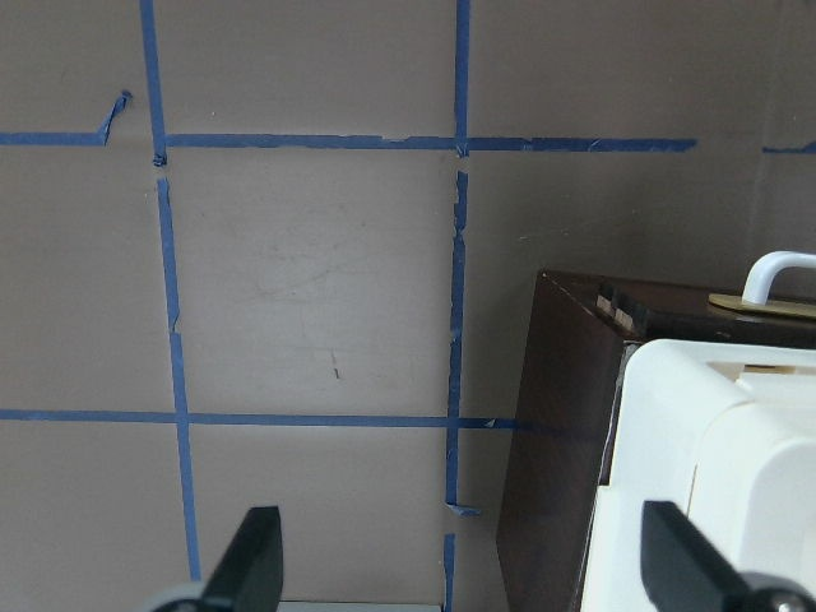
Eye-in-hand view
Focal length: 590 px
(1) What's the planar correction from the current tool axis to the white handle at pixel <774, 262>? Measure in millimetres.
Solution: It's 195 millimetres right and 63 millimetres up in the gripper's frame.
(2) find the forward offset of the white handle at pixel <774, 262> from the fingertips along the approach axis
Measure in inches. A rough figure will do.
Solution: About 7 inches, forward only.
